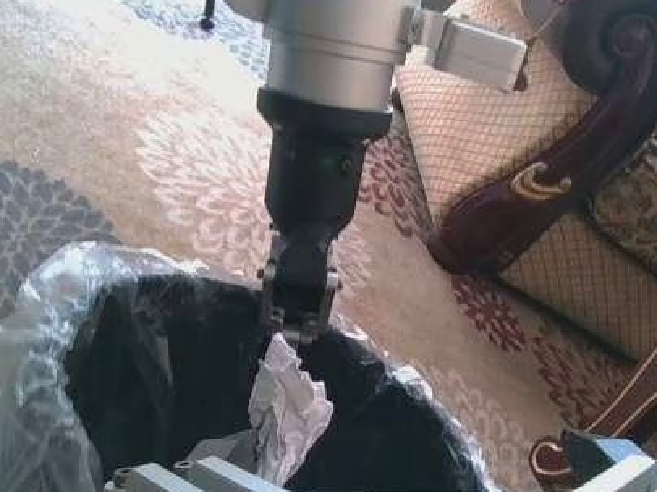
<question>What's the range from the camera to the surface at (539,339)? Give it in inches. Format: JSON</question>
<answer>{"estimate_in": 56.4}</answer>
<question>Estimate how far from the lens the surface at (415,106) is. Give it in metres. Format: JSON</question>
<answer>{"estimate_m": 1.700}</answer>
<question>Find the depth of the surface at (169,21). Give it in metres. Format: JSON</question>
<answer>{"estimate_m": 1.383}</answer>
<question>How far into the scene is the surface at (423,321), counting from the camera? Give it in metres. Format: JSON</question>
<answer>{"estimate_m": 1.157}</answer>
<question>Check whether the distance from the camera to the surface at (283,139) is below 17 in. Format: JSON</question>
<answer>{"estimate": true}</answer>
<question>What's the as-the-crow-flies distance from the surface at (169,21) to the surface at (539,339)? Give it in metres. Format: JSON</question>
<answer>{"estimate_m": 1.068}</answer>
